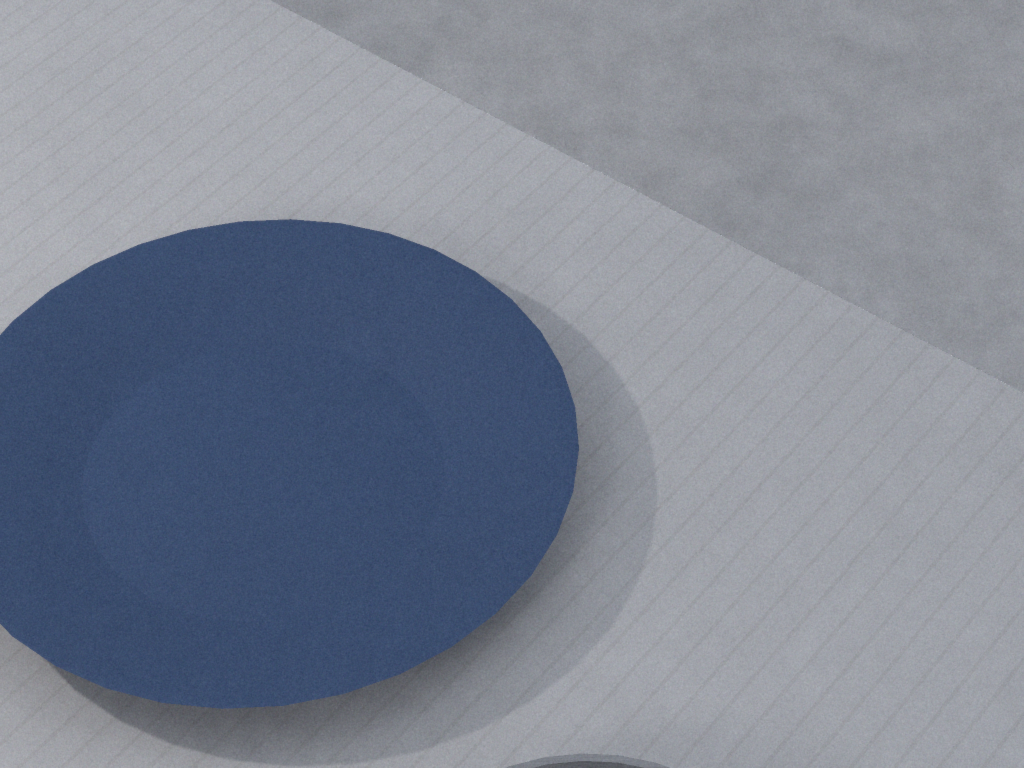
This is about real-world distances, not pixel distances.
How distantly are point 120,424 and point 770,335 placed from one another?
0.276 m

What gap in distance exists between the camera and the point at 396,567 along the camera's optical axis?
3.073 ft

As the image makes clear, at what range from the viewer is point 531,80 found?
8.360 ft

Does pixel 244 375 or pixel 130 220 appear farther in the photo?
pixel 130 220

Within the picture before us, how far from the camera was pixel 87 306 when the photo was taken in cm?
101.2

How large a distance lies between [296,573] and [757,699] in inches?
7.29

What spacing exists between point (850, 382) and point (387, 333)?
0.196m

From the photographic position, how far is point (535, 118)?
2.508 meters

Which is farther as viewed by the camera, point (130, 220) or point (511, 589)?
point (130, 220)

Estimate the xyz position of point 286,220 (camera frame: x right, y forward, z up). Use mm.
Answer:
(-98, 1038, 71)

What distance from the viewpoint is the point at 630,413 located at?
3.261ft

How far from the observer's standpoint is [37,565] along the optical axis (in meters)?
0.928

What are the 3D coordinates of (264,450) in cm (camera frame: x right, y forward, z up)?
(-10.1, 97.7, -2.7)

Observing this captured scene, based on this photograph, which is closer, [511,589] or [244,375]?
[511,589]

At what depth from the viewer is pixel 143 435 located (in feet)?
3.227

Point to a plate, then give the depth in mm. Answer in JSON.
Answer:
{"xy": [272, 463], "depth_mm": 973}

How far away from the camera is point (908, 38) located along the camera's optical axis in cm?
258.8

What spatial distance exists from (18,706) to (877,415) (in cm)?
36.5
